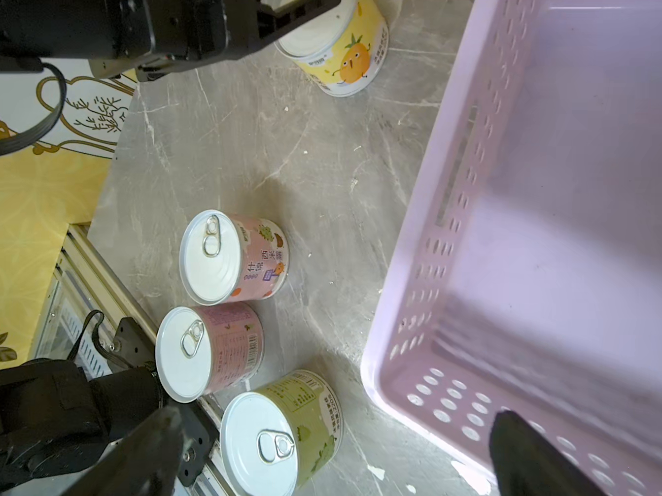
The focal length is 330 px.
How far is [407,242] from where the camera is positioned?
17.5 cm

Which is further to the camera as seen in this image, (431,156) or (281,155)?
(281,155)

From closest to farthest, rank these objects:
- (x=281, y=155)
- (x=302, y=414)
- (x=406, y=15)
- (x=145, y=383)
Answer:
(x=302, y=414) < (x=406, y=15) < (x=281, y=155) < (x=145, y=383)

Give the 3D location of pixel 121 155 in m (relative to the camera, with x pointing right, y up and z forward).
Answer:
(-0.301, 0.124, 0.470)

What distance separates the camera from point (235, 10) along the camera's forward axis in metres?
0.125

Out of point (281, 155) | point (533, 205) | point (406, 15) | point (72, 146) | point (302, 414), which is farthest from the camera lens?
point (72, 146)

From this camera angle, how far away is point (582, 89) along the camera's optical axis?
0.676ft

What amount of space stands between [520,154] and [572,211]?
46 mm

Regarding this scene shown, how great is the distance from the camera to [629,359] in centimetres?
19.0

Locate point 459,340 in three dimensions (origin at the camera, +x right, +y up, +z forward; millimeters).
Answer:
(90, -60, 236)

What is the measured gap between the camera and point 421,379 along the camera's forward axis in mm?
209

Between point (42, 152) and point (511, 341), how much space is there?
23.67 inches

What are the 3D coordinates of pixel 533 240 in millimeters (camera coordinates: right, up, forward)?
(130, 5, 216)

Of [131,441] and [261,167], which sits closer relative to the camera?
[131,441]

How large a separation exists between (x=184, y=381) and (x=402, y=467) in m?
0.187

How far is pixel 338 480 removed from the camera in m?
0.276

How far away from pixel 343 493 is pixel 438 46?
1.110 feet

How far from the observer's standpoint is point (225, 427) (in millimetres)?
258

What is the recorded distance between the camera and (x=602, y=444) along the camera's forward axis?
19.4 centimetres

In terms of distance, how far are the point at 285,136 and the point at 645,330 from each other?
11.61 inches

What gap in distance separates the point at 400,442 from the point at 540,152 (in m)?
0.215

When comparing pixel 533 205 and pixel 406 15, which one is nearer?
pixel 533 205

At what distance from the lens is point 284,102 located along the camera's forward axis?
32.5 cm
